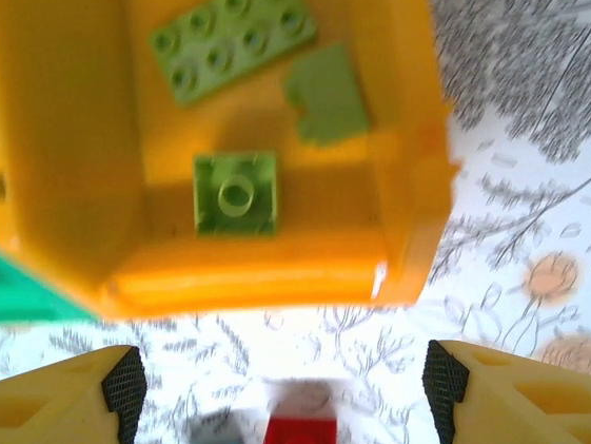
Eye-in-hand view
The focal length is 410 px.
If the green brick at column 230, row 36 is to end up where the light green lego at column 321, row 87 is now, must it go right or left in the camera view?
Right
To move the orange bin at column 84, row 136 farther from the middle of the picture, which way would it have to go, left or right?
Left
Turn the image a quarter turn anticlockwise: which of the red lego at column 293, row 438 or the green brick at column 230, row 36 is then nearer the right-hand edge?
The red lego
